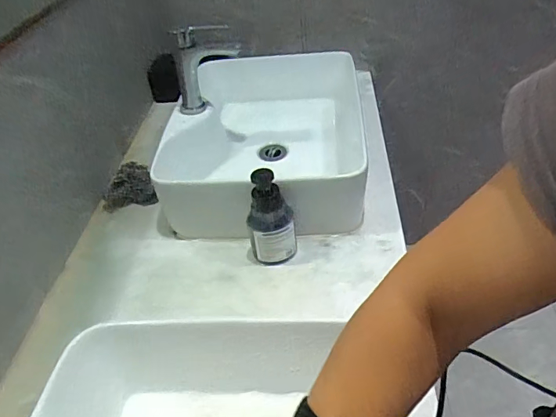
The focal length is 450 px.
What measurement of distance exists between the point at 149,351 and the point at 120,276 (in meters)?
0.27

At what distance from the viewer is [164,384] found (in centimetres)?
54.5

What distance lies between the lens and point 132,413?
0.54m

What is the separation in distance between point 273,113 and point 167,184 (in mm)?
376

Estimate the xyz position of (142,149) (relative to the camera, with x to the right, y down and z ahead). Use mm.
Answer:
(-334, -146, 1102)

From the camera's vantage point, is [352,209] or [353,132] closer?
[352,209]

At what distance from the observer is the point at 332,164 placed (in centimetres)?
97.2

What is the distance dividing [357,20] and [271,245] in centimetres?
63.2

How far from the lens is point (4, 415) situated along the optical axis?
0.62m

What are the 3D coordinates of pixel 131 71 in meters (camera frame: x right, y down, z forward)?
(-0.363, -0.340, 1.108)

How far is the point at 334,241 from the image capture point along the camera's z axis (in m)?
0.77

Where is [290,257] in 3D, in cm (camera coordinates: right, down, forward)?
(2.2, 8.2, 75.0)

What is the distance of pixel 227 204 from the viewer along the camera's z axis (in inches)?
29.37

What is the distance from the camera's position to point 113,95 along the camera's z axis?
39.58 inches

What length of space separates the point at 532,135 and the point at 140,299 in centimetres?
62.6

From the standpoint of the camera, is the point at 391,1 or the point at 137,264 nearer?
the point at 137,264

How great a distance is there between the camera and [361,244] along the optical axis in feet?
2.50

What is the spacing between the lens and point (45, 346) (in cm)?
67.2

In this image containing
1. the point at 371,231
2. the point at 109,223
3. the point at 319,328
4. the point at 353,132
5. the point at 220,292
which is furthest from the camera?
the point at 353,132

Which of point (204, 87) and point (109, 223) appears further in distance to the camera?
point (204, 87)

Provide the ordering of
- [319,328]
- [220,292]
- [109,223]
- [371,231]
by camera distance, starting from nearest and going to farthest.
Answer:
[319,328], [220,292], [371,231], [109,223]

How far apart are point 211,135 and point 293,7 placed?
0.998 feet

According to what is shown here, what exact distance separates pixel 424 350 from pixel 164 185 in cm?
53.1
